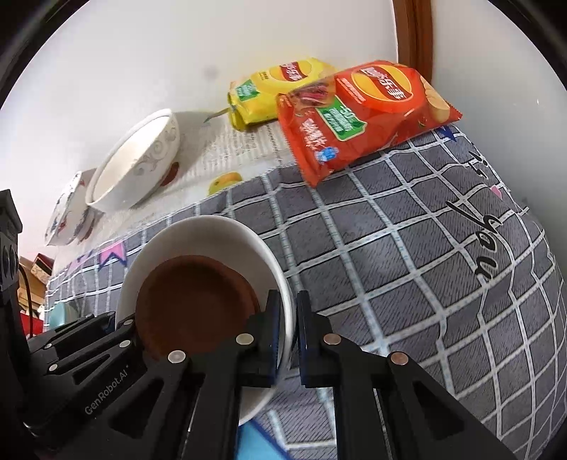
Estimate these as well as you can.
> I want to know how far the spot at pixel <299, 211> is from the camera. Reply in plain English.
Around 0.187 m.
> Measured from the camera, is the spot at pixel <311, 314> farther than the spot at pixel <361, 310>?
no
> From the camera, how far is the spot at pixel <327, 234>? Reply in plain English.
0.172 m.
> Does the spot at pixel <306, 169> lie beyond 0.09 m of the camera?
yes
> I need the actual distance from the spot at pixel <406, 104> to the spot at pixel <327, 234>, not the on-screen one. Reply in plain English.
Estimated: 0.152 m.
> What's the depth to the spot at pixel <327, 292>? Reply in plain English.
Roughly 0.155 m from the viewpoint.
